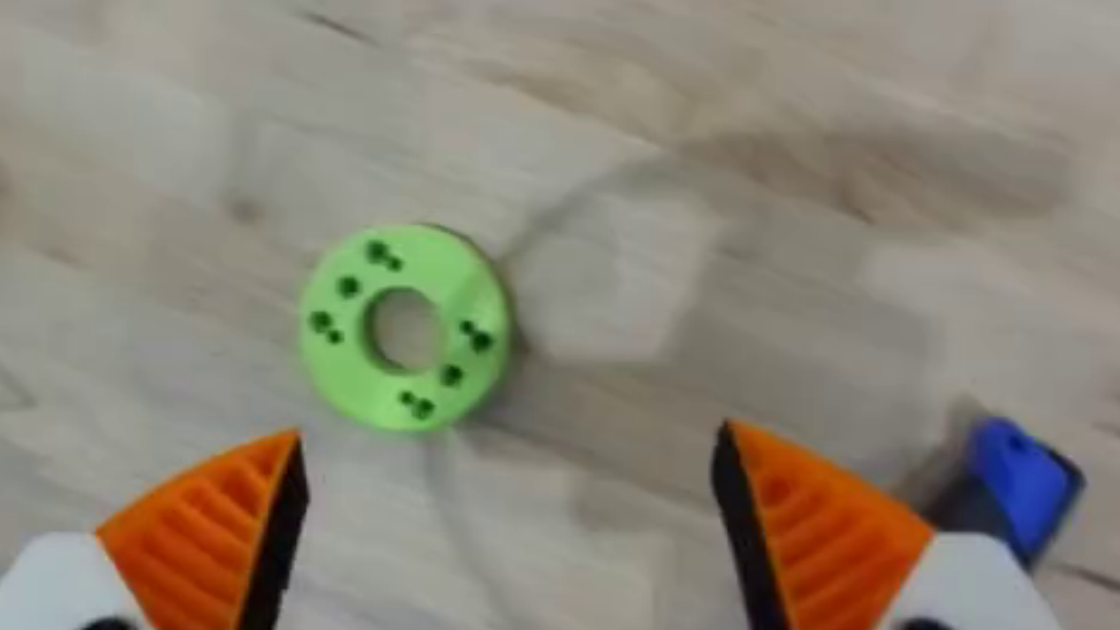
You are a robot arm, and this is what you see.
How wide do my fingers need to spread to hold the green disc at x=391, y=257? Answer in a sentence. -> The span of the green disc at x=391, y=257 from edge to edge is 88 millimetres.
